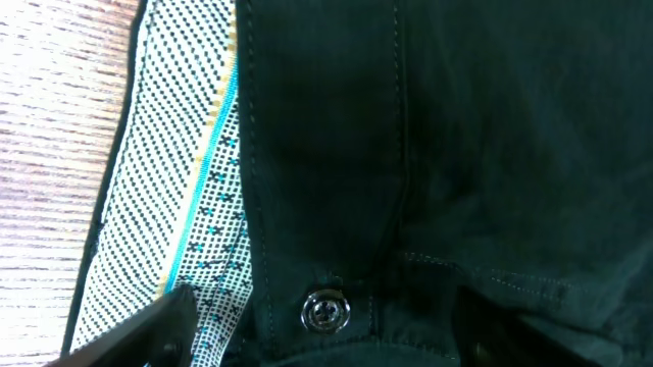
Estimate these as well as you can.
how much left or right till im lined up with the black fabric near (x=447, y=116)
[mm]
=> Looks like 41 mm to the right.
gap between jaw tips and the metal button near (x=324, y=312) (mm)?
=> I estimate 17 mm.
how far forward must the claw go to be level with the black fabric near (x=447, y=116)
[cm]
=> Roughly 4.0 cm.
